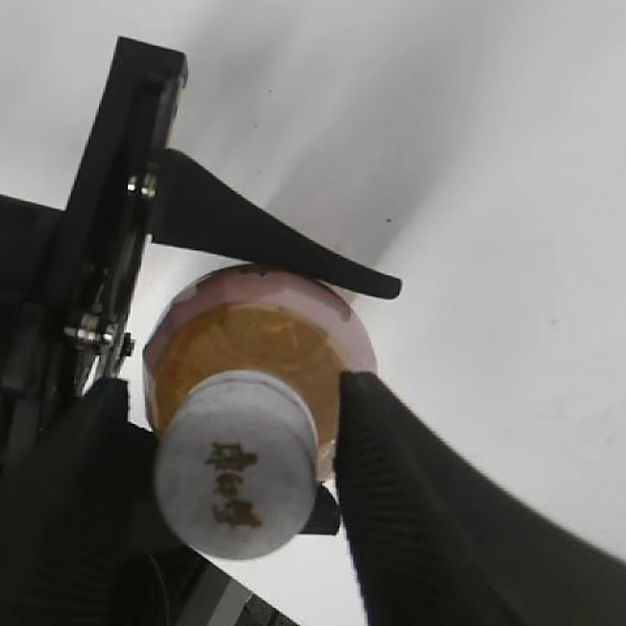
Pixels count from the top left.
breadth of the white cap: 2.7cm
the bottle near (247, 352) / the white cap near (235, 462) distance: 4.2cm
